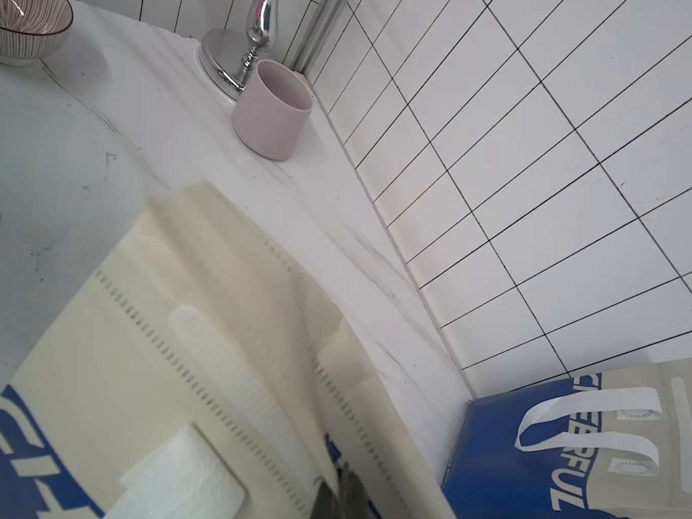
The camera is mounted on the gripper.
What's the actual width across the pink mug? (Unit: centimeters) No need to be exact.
I'd say 9 cm.
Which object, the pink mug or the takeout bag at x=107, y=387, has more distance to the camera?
Probably the pink mug.
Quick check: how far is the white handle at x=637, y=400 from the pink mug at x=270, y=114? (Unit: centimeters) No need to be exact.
Somewhere around 53 cm.
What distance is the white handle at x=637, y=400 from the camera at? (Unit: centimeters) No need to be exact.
Around 34 cm.
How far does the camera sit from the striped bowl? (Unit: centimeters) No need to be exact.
It's 32 cm away.
